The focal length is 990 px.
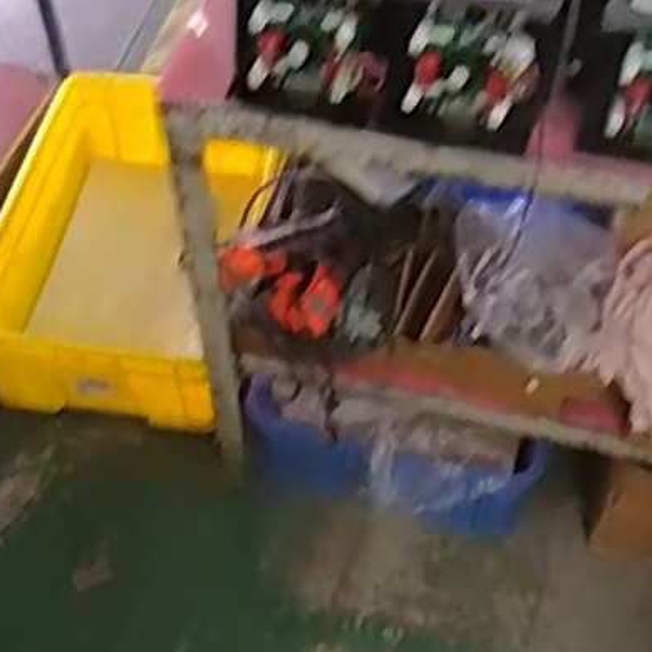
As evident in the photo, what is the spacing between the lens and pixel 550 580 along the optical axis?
143.5cm

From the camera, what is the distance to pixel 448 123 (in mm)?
881

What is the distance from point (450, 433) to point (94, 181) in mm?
907

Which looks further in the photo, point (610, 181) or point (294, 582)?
point (294, 582)

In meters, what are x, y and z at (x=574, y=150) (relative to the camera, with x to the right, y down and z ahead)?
(0.213, -0.151, 0.878)

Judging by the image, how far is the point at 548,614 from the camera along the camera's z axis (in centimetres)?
141.6

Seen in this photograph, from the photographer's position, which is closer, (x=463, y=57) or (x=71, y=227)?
(x=463, y=57)

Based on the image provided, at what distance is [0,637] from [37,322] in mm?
678

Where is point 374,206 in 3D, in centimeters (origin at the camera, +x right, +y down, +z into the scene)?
(6.1, -15.0, 127.1)

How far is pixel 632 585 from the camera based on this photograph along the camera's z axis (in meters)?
1.429

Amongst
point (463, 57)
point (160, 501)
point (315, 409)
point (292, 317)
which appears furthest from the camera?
point (160, 501)

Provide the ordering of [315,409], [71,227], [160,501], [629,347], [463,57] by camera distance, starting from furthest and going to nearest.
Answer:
[71,227]
[160,501]
[315,409]
[629,347]
[463,57]

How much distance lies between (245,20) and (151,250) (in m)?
1.046

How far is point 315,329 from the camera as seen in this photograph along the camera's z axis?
1189 mm

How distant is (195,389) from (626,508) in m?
0.627

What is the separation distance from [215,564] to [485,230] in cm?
64.3

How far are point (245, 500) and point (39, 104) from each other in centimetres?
82.8

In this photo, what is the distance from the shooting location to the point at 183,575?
4.645 ft

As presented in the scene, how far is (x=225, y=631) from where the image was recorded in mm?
1378

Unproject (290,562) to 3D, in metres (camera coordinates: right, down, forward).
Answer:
(-0.052, 0.350, 1.439)

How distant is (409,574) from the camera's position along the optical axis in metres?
1.454

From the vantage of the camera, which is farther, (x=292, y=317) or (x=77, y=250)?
(x=77, y=250)

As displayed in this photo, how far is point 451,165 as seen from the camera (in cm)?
90.1
